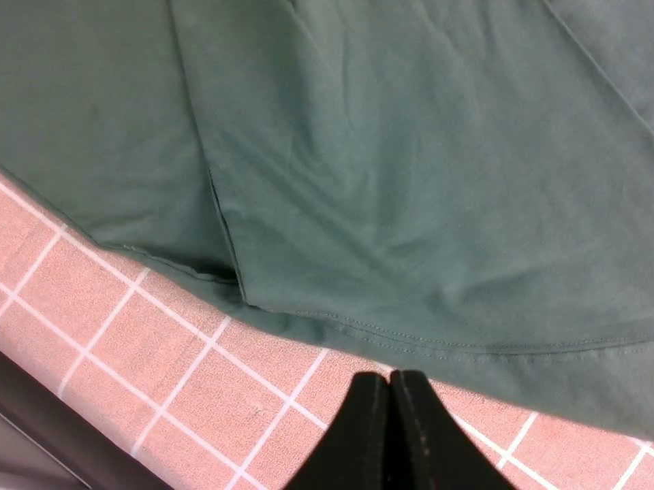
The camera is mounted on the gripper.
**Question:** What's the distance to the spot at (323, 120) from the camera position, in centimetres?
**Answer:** approx. 30.4 centimetres

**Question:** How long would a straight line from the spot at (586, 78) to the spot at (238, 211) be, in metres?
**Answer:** approx. 0.181 metres

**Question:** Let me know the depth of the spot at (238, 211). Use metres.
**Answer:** approx. 0.303 metres

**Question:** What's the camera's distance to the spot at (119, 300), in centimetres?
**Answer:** approx. 31.9 centimetres

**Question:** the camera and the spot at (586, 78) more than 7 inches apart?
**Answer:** yes

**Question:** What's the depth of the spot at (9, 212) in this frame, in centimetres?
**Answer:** approx. 33.1 centimetres

